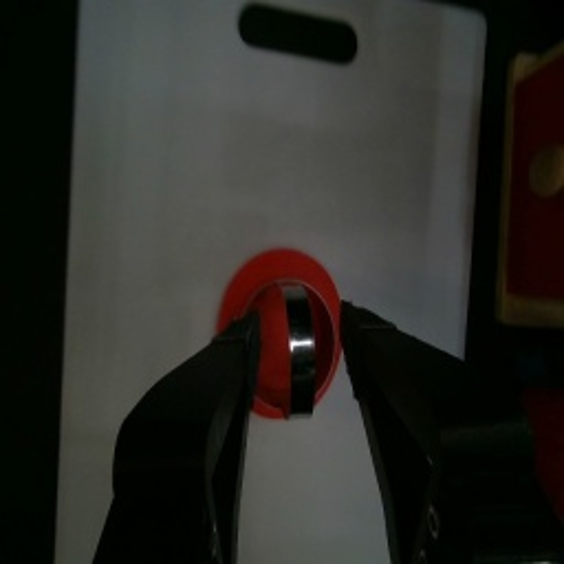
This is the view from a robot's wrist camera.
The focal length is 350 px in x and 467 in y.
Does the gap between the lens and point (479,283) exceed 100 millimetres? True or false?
true
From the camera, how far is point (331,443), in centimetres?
26.8 centimetres
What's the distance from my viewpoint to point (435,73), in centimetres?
28.6 centimetres
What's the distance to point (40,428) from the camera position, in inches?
9.4 inches
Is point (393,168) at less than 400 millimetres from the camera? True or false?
true
